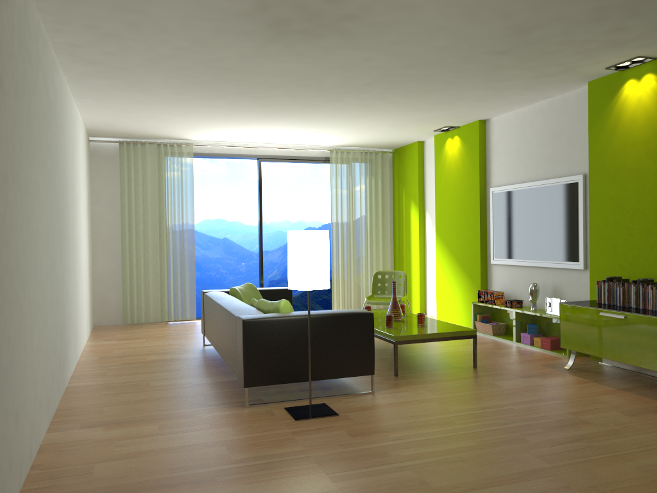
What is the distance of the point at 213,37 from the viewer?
4.07 m

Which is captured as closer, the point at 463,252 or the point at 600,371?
the point at 600,371

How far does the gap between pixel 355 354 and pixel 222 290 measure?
2.48 m

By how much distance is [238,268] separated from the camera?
48.7 feet

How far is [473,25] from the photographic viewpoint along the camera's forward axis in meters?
3.91

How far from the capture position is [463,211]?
24.5 feet

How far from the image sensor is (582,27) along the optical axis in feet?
13.1

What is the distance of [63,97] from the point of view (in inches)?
191

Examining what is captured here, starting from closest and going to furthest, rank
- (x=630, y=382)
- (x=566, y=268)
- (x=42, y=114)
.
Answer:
(x=42, y=114) → (x=630, y=382) → (x=566, y=268)

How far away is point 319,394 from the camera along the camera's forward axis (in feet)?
14.2

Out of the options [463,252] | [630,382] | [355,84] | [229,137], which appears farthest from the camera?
[229,137]

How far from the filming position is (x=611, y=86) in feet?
16.9

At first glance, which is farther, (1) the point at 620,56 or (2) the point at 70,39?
(1) the point at 620,56

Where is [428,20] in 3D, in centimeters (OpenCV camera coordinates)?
(67, -151, 381)

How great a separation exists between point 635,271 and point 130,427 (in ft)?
13.9

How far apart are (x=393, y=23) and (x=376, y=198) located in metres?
5.47

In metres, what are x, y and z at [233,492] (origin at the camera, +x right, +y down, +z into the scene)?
(-0.44, 1.16, 2.67)

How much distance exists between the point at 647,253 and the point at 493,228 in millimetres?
2285

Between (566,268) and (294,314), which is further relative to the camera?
(566,268)

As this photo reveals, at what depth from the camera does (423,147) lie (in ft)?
28.4

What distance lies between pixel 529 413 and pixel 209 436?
6.88ft

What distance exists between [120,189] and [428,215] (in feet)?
14.7

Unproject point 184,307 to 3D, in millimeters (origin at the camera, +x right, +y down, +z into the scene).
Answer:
(-2090, 889, 8255)
